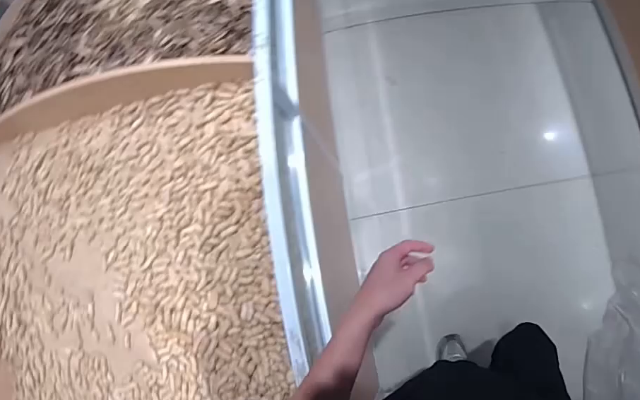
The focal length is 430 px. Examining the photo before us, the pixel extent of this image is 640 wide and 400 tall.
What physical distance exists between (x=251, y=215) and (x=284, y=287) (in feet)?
0.477

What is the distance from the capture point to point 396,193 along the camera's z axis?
1.520m

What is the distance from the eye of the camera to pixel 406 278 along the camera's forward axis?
1.683 ft

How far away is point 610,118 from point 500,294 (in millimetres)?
817

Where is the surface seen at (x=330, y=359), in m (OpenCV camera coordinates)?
(0.007, 0.176, 0.461)

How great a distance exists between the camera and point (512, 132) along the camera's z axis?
1455mm

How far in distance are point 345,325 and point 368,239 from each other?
98.7cm

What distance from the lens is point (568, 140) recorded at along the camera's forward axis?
138.8cm

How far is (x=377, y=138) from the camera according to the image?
157.1 centimetres

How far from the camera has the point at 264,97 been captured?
741 mm

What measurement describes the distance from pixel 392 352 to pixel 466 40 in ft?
4.074

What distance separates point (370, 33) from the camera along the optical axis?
165.4 cm

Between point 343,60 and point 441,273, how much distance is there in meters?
0.903

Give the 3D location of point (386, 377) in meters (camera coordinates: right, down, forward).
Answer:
(0.206, 0.595, 1.360)

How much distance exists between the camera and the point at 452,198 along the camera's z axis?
1.473 metres

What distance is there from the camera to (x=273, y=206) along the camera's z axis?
0.693 meters

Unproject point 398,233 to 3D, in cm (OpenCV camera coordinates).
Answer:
(27.4, 11.7, 149.2)
